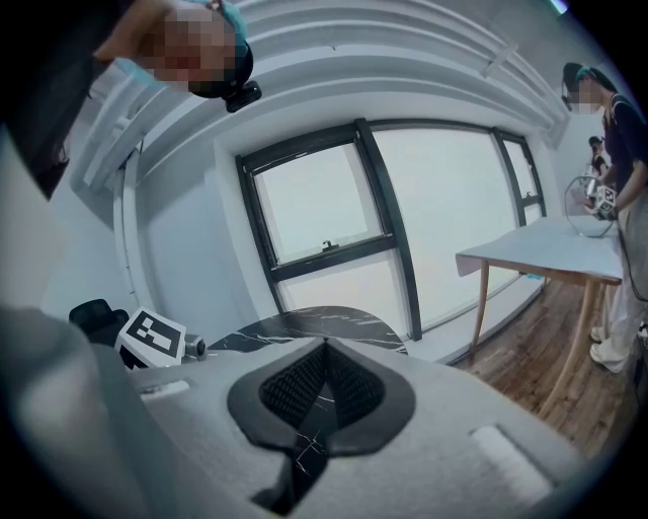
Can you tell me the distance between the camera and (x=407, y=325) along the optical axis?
3.594 feet

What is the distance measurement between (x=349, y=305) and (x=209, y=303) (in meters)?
0.93

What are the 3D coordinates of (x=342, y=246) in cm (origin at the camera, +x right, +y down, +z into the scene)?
(11.9, -9.6, 102.5)

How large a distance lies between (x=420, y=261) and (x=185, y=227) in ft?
5.16

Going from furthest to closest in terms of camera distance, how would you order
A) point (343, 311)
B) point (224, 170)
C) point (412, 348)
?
1. point (412, 348)
2. point (224, 170)
3. point (343, 311)

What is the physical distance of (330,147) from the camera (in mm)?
918

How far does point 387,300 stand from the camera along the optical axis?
1.09m

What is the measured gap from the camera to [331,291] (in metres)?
1.08

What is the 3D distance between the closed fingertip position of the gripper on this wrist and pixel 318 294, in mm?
996

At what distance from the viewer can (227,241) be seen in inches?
27.32

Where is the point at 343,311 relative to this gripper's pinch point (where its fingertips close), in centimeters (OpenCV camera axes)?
(8.3, 15.2, 49.3)

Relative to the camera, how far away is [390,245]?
0.98 m

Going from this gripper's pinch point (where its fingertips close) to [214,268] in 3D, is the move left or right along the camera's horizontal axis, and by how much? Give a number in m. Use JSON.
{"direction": "left", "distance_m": 0.590}

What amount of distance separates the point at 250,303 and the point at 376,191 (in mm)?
1020

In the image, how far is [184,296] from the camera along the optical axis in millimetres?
748

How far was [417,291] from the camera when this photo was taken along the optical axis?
106.0cm

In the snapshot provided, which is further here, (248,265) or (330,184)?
(330,184)

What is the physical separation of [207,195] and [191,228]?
0.21 meters

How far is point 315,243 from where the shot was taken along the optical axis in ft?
3.47

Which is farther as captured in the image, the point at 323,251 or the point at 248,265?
the point at 323,251

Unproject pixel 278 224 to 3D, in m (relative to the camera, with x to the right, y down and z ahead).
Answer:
(-0.326, -0.258, 1.039)

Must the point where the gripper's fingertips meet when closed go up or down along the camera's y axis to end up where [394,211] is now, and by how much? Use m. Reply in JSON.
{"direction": "up", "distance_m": 0.374}

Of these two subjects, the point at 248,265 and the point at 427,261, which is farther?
the point at 427,261

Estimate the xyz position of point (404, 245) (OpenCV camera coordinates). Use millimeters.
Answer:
(522, -100, 937)

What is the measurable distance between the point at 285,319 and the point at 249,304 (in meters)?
0.21

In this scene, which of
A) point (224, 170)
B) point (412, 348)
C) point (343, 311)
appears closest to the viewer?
point (343, 311)

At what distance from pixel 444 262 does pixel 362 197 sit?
0.82 metres
